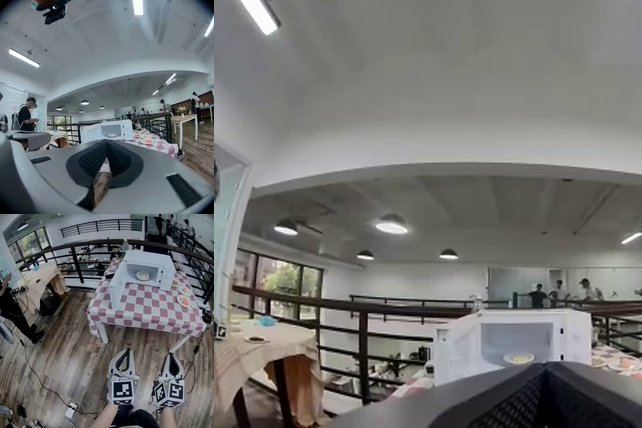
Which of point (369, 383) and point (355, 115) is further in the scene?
point (355, 115)

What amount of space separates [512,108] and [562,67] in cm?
68.2

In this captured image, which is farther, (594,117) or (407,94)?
(407,94)

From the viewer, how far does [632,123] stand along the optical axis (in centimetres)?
138.2

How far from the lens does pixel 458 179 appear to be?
3672 millimetres

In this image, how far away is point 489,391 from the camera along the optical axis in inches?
2.49

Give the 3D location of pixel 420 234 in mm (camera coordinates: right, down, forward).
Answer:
(-179, 475, 5496)

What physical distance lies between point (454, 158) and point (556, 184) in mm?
2181

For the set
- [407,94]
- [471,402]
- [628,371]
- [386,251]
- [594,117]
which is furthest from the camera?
[386,251]

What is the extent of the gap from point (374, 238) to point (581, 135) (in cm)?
522.4

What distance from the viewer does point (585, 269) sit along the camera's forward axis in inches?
149.34

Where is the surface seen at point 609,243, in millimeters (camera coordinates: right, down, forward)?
(4027, 544, 3777)

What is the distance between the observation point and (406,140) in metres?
2.143

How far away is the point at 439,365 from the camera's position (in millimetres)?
409

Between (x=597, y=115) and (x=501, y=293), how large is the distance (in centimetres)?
393.7

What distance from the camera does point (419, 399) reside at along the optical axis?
0.066m

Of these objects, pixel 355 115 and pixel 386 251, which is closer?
pixel 355 115

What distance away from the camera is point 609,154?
1399mm

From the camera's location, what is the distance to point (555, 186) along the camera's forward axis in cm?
315.2

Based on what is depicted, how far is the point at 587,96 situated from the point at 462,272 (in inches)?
163.86

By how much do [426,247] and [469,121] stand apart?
379.2cm

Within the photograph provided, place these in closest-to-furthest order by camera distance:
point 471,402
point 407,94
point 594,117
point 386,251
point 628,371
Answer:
point 471,402, point 628,371, point 594,117, point 407,94, point 386,251

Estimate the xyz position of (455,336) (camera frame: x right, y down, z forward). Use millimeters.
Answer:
(42, 262, 441)
